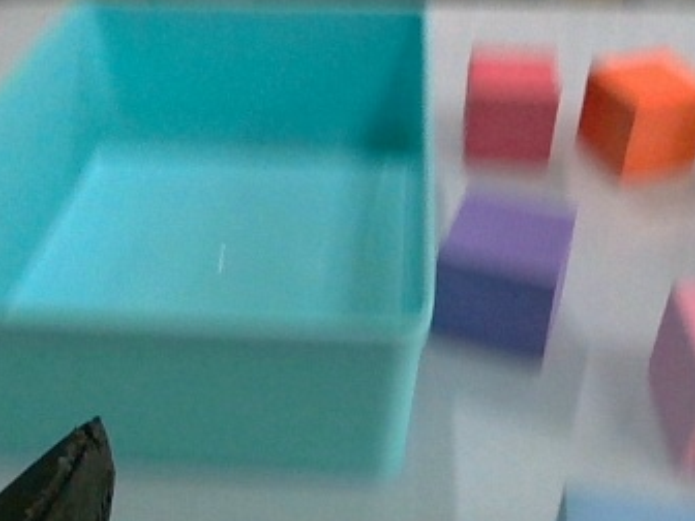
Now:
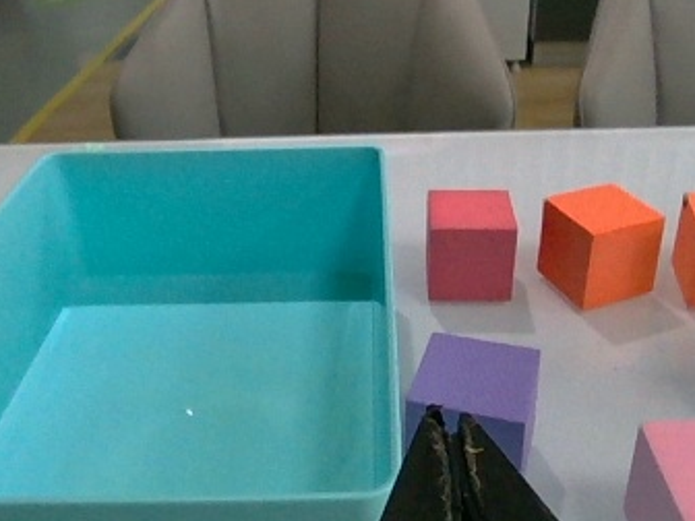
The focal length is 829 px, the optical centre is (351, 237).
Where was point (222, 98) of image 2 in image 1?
out of view
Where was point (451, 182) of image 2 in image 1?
[494, 48]
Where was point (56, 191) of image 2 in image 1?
[91, 38]
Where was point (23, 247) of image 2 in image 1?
[60, 88]
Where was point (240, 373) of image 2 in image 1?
[274, 223]
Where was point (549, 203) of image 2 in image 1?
[595, 67]
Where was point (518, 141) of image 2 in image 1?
[565, 10]
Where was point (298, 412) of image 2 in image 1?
[330, 262]
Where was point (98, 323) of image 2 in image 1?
[133, 170]
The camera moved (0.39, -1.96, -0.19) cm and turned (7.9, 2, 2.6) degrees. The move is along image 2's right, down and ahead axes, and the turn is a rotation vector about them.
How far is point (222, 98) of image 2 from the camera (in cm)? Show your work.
In image 1: out of view, so can't triangulate
Depth ≈ 104.7 cm
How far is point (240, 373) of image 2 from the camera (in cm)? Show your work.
In image 1: (274, 223)
Lens distortion: small
Corrected for the turn = (274, 223) rotated by (-7.9, -2, -2.6) degrees = (246, 342)
Disparity in y = 342 - 373 = -31 px
Pixels from centre = 342 - 237 = 105 px
Depth = (focal length · move down - pixels from centre · move ahead) / disparity = (829 · (-1.96) - 105 · (-0.19)) / (-31) = (-1624.84 - (-19.95)) / (-31) = -1604.89 / (-31) = 51.8 cm
